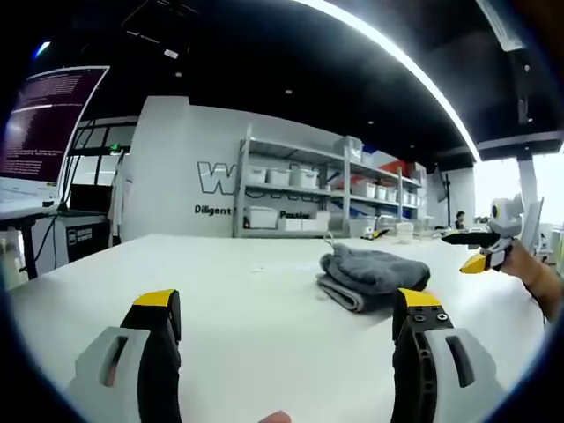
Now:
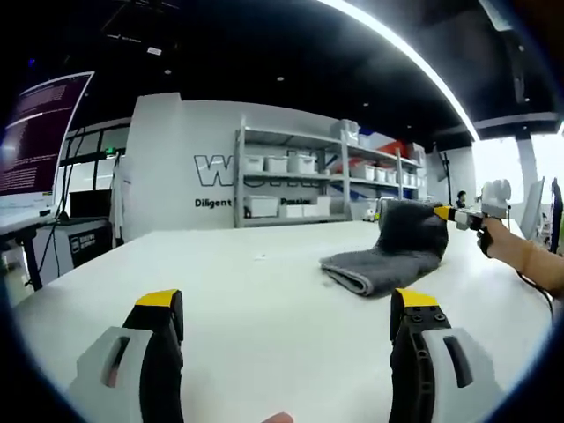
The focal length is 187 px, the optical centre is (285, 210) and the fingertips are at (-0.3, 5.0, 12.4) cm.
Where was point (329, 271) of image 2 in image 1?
[324, 287]
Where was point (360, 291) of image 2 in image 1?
[352, 307]
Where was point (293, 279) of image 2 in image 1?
[290, 292]
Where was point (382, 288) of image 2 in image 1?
[375, 304]
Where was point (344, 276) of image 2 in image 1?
[337, 292]
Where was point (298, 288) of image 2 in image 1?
[294, 301]
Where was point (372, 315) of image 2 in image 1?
[365, 331]
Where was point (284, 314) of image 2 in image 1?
[279, 325]
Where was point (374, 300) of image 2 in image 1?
[366, 316]
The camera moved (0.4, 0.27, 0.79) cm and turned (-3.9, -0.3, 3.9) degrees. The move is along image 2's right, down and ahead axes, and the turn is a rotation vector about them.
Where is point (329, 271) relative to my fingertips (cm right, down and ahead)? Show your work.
Same point in image 1: (324, 287)
Lens distortion: small
Corrected for the turn = (324, 287) rotated by (3.9, 0.3, -3.9) degrees = (329, 270)
Disparity in y = 270 - 271 = -1 px, too small to triangulate
Depth by eye: about 32.7 cm
Right of the camera: about 8.1 cm
Down from the camera: about 11.4 cm
From the fingertips = (right, down, depth) - fingertips = (8.1, 11.4, 32.7) - (-0.3, 5.0, 12.4) = (8.4, 6.4, 20.3) cm
Would closing now pinch that exact spot? no
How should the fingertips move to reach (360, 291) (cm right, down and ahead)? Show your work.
Same point in image 1: (352, 307)
Lens distortion: too large to triangulate
Depth by eye: about 23.2 cm
Right of the camera: about 10.7 cm
Down from the camera: about 11.5 cm
From the fingertips = (right, down, depth) - fingertips = (10.7, 11.5, 23.2) - (-0.3, 5.0, 12.4) = (11.0, 6.5, 10.8) cm
Would closing now pinch that exact spot? no
